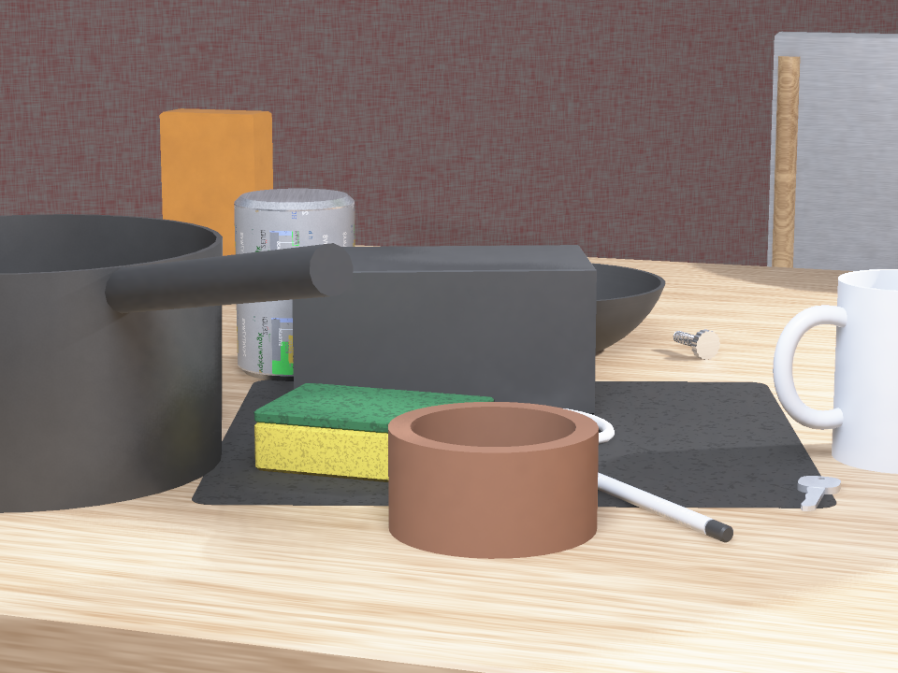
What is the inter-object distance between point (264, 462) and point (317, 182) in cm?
383.6

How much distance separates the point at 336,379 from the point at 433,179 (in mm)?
3829

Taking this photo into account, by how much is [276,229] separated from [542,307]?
0.180 metres

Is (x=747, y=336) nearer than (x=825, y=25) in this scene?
Yes

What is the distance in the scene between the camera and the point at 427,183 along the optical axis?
493.8cm

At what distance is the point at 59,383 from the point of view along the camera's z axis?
0.946 m

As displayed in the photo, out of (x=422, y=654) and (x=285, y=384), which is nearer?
(x=422, y=654)

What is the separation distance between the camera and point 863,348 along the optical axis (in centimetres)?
101.9

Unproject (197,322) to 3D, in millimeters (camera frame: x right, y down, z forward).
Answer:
(-124, -7, 996)

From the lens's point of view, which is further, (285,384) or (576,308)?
(285,384)

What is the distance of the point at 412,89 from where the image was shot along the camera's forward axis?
487.8cm

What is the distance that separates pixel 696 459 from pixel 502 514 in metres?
0.199

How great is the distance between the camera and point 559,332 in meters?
1.135

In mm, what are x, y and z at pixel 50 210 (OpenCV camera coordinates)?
(-908, -287, 4597)

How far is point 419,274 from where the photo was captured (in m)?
1.125

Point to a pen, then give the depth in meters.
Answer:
[665,508], 0.940 meters

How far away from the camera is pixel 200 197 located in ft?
9.628

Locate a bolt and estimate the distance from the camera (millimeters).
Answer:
(700, 343), 1286 millimeters

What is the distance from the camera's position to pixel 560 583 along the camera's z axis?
852 millimetres
